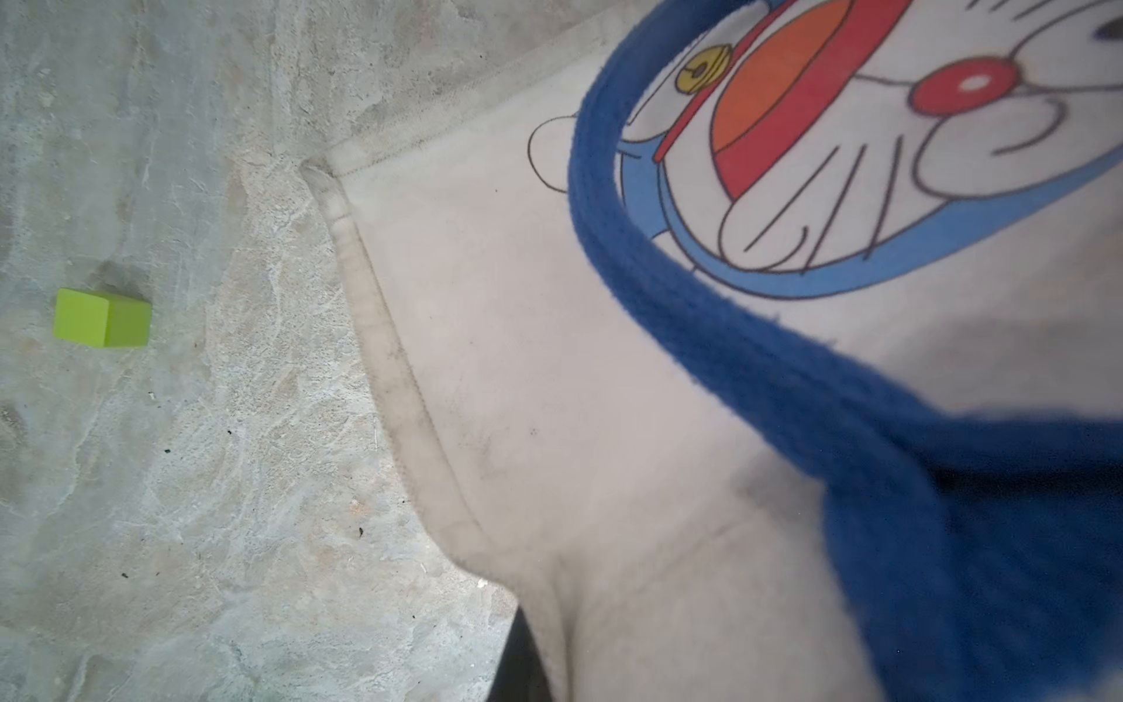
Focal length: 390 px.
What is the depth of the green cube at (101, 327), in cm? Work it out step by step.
True size ~ 3.3 cm
Endpoints: (99, 348), (105, 292)
Apparent size = sqrt((105 - 99)**2 + (348 - 292)**2) = 56 px
Depth = focal length * true size / apparent size = 390 * 3.3 / 56 = 23.0 cm
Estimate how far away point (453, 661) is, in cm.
31.0
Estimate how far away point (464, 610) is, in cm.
30.7
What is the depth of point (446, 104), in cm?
26.7
